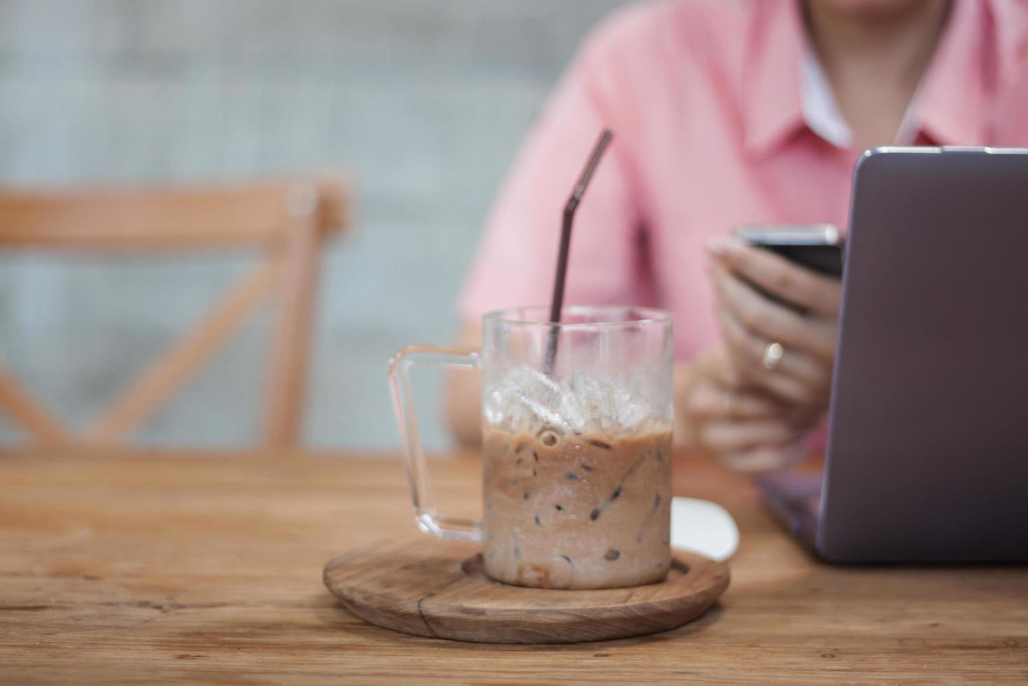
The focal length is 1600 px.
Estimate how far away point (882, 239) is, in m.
0.680
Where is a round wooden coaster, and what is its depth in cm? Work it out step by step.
Location: (505, 610)
Endpoints: (327, 585), (706, 607)
Apparent span = √((706 - 327)² + (607 - 585)²) = 380 px
Actual span ≈ 15.2 cm
Distance from the camera = focal length × actual span / apparent span = 1600 × 15.2 / 380 = 64.0 cm
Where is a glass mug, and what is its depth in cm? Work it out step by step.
Location: (562, 444)
Endpoints: (546, 309), (577, 586)
Apparent span = √((577 - 546)² + (586 - 309)²) = 279 px
Actual span ≈ 11.5 cm
Distance from the camera = focal length × actual span / apparent span = 1600 × 11.5 / 279 = 65.9 cm
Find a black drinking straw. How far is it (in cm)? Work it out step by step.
Location: (566, 246)
Endpoints: (546, 369), (605, 129)
Apparent span = √((605 - 546)² + (369 - 129)²) = 247 px
Actual span ≈ 10.5 cm
Distance from the camera = focal length × actual span / apparent span = 1600 × 10.5 / 247 = 68.0 cm
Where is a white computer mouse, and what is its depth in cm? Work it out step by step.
Location: (703, 528)
Endpoints: (671, 508), (736, 548)
Apparent span = √((736 - 671)² + (548 - 508)²) = 76 px
Actual span ≈ 3.7 cm
Distance from the camera = focal length × actual span / apparent span = 1600 × 3.7 / 76 = 77.9 cm
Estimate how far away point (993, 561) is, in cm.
73.3
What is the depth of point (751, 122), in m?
1.258
